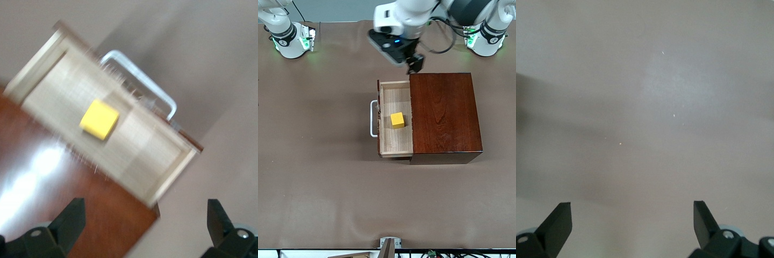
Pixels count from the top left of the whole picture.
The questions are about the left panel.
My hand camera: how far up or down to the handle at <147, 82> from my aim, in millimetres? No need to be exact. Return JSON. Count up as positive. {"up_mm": 156}
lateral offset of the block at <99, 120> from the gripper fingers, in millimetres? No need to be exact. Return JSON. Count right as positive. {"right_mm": -96}
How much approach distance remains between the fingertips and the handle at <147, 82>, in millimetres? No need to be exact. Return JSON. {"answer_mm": 387}
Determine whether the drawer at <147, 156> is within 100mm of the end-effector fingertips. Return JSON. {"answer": false}
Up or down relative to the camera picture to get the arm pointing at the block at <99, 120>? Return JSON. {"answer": "up"}
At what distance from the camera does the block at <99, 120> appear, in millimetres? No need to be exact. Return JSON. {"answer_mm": 370}
